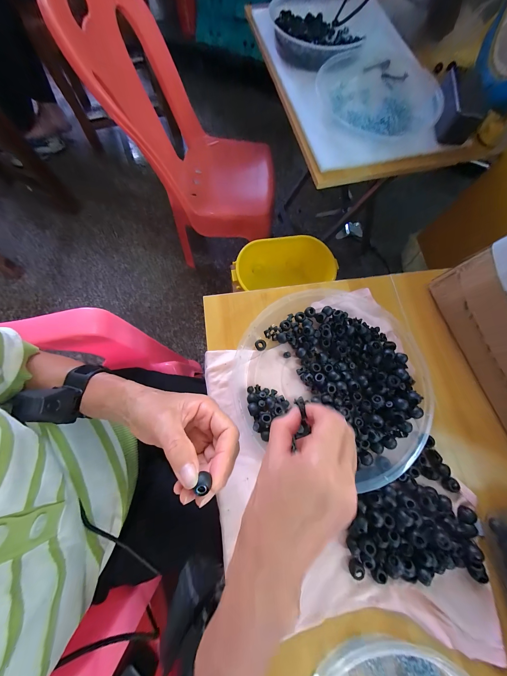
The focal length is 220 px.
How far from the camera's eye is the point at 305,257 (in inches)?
22.73

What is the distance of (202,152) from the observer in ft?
2.20

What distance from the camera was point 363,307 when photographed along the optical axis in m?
0.33

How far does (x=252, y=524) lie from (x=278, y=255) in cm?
55.0

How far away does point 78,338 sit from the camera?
0.34 metres

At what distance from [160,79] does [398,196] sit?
0.81 meters

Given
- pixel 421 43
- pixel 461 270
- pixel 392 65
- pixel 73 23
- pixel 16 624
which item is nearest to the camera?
pixel 16 624

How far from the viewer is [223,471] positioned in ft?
0.57

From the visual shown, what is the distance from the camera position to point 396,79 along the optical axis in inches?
18.24

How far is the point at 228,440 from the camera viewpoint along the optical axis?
0.622ft

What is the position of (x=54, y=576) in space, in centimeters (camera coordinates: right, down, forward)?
(-18.7, 22.4, 20.5)

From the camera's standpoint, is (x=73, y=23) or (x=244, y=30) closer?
(x=73, y=23)

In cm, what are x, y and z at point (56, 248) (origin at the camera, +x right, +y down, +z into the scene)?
(-83.1, -37.9, 92.2)

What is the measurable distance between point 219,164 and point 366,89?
41.8 cm

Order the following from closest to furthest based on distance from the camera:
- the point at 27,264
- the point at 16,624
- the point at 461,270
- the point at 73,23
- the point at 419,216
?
the point at 16,624 → the point at 461,270 → the point at 73,23 → the point at 419,216 → the point at 27,264

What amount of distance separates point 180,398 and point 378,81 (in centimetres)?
72.8

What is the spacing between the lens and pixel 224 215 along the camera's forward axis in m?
0.64

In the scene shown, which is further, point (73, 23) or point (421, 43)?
point (421, 43)

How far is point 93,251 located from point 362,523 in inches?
47.29

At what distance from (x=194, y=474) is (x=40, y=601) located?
0.610 ft

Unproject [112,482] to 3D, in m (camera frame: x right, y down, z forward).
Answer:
(-0.201, 0.206, 0.310)

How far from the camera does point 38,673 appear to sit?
177mm
